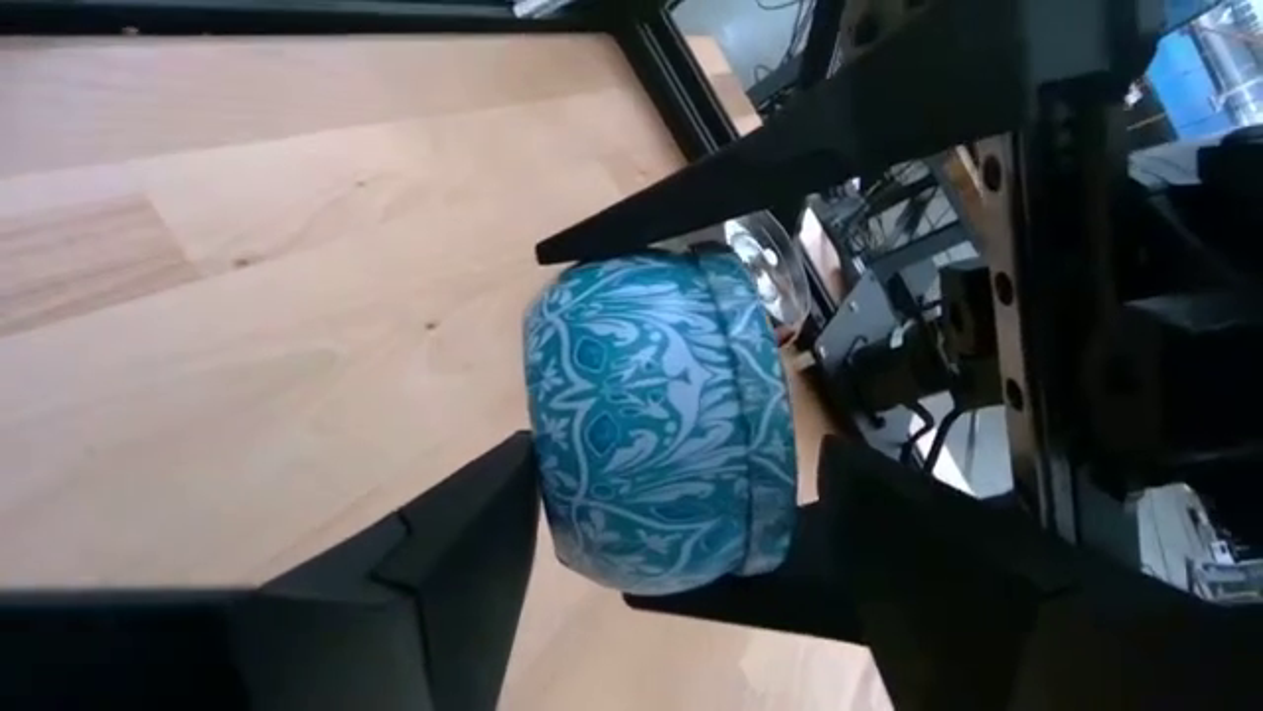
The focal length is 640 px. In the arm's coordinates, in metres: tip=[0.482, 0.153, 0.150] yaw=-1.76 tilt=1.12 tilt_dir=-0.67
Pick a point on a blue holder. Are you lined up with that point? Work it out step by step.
Blue holder: pixel (662, 435)
Going straight down, the gripper lands at: (691, 463)
Offset right in the image: about -0.015 m
Offset up in the image: about -0.003 m
Image right, in the arm's axes = (cos(yaw), sin(yaw)) = (cos(-1.76), sin(-1.76)) = (-0.188, -0.982)
Image up, in the arm's axes = (-sin(yaw), cos(yaw)) = (0.982, -0.188)
Move = offset right * image right + offset up * image up = -0.015 * (-0.188, -0.982) + (-0.003) * (0.982, -0.188) = (0.000, 0.015) m
New position = tip + move = (0.482, 0.153) + (0.000, 0.015) = (0.482, 0.168) m
Length of the move = sqrt(0.000^2 + 0.015^2) = 0.015 m
Lined up (within 0.02 m)? 0.015 < 0.02, so yes
